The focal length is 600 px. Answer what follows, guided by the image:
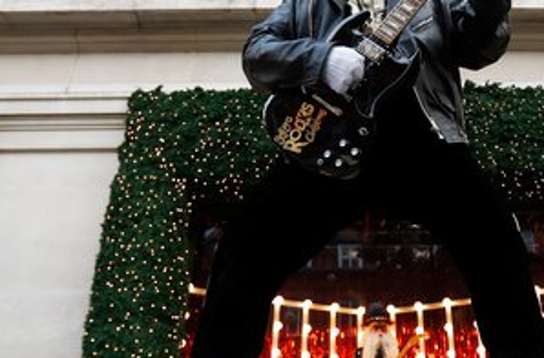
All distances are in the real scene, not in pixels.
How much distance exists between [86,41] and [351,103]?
22.9 ft

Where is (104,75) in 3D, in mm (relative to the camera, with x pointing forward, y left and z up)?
(8375, 2076, 1304)

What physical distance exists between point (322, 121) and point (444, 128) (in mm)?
481

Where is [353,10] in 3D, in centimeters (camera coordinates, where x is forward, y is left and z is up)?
(277, -38, 76)

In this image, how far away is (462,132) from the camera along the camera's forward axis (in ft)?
7.78

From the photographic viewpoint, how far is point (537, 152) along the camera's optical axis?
21.4 ft

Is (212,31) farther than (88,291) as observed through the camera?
Yes

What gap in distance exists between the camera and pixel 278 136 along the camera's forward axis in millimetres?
2325

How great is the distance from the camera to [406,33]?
252 centimetres

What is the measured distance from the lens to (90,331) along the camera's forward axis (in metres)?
6.25

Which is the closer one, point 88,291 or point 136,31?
point 88,291

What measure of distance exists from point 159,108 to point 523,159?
429cm

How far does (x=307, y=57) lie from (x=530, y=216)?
229 inches

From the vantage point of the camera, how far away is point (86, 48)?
8.56 m

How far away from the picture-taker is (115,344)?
6.08 metres

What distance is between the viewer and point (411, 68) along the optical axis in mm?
2260

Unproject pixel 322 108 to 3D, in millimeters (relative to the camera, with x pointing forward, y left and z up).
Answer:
(2263, -197, 259)

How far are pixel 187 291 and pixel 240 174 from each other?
1414 millimetres

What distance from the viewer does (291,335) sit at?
854cm

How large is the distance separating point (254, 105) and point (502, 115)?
9.57 ft
